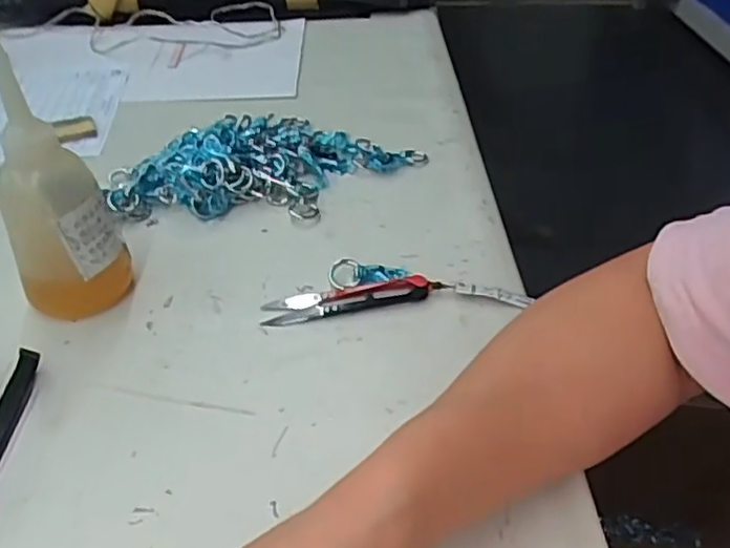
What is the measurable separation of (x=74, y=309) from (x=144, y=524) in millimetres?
166

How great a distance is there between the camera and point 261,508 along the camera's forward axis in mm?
327

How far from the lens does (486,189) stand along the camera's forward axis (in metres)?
0.53

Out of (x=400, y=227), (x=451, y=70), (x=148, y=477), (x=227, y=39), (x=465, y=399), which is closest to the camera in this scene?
(x=465, y=399)

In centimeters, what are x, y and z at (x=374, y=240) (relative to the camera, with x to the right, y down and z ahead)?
(0.7, -2.4, 49.1)

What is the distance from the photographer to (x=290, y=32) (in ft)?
2.70

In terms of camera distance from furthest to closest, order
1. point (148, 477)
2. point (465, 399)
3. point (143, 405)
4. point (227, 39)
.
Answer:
point (227, 39), point (143, 405), point (148, 477), point (465, 399)

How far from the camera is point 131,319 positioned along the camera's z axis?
0.44 m

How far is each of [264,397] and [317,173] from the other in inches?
9.08

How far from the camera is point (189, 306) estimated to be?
44.2 centimetres

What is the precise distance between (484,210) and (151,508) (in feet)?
1.00

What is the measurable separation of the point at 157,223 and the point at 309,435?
238 millimetres

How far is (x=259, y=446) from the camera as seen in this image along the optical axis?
1.164ft

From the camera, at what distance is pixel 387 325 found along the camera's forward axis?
41.9cm

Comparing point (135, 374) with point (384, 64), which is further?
point (384, 64)

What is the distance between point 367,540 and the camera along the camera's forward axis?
0.767ft

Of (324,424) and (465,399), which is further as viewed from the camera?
(324,424)

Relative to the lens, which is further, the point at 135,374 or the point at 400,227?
the point at 400,227

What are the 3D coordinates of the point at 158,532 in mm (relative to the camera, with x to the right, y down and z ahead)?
(-96, 120, 318)

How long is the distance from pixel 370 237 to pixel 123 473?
9.15 inches

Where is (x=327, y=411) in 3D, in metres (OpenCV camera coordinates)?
(-0.020, 0.074, 0.369)

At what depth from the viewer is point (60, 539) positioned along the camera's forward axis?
1.050 ft

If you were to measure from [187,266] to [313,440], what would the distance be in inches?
6.92
